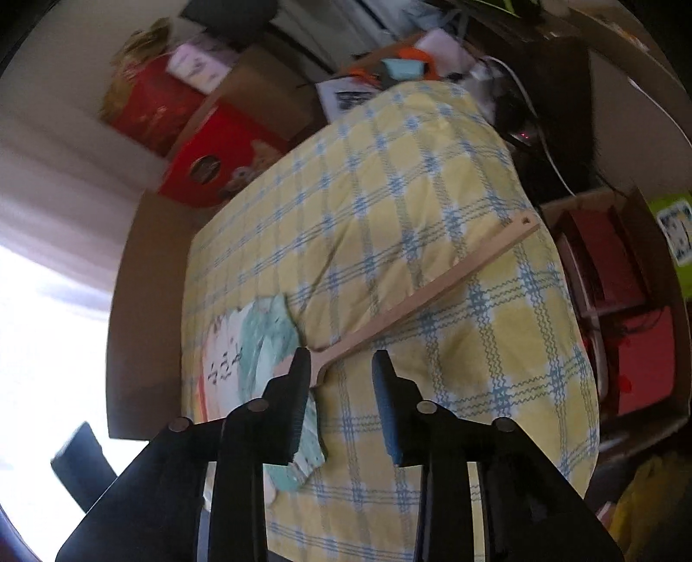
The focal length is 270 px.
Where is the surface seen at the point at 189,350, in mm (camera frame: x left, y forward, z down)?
(198, 302, 83)

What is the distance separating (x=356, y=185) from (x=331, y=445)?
0.591ft

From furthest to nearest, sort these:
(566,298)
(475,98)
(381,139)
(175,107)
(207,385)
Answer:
1. (175,107)
2. (475,98)
3. (207,385)
4. (381,139)
5. (566,298)

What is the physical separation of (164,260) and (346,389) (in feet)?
1.14

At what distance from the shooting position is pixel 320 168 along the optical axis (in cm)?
22.1

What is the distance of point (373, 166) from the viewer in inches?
7.17

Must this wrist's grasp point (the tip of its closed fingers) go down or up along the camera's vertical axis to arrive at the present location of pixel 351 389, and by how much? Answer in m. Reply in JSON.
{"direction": "down", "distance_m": 0.023}

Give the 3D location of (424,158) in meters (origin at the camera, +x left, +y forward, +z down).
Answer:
(-0.056, 0.154, -0.085)

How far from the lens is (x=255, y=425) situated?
0.236 ft

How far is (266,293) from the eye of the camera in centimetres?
22.0

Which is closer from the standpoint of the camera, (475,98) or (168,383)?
(168,383)

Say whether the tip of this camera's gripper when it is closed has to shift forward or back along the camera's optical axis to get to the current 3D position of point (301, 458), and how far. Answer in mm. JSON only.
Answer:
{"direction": "forward", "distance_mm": 24}

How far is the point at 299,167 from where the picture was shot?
243 millimetres

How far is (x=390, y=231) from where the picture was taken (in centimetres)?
15.9

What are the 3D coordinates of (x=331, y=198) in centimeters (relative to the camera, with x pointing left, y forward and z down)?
(0.6, 20.1, -7.0)

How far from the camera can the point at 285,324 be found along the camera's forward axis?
19.3 cm

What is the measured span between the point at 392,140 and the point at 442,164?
2.05 inches

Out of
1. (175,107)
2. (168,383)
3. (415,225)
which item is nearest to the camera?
(415,225)

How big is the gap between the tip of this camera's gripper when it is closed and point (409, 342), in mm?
37

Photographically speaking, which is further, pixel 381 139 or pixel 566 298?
pixel 381 139

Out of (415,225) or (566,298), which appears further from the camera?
(415,225)

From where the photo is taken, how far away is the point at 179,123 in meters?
0.51

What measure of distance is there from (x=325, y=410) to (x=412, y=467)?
0.219 ft

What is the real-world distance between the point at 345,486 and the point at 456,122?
250 mm

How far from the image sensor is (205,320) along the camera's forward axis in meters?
0.29

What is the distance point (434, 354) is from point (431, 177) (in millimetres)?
105

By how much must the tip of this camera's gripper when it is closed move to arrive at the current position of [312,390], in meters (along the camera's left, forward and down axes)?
(0.019, 0.036, 0.031)
